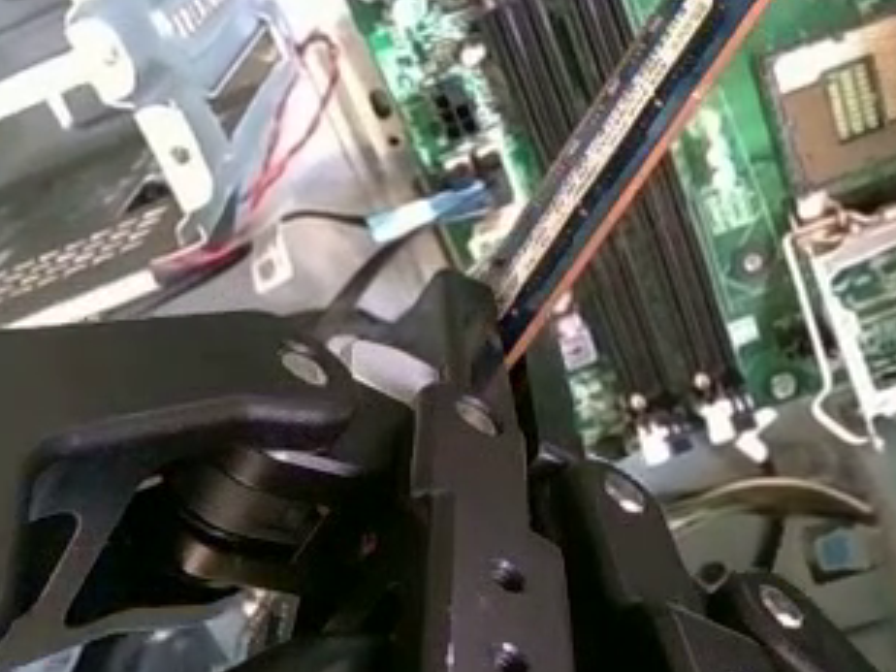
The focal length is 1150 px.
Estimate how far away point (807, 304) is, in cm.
33.6
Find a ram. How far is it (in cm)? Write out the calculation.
Location: (635, 109)
Edges: (588, 110), (658, 158)
Span in pixels = √((658 − 588)² + (158 − 110)²) = 85 px
True span ≈ 1.1 cm
Distance from the camera = focal length × true span / span in pixels = 1150 × 1.1 / 85 = 14.9 cm
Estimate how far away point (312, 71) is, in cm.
32.6
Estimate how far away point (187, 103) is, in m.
0.192
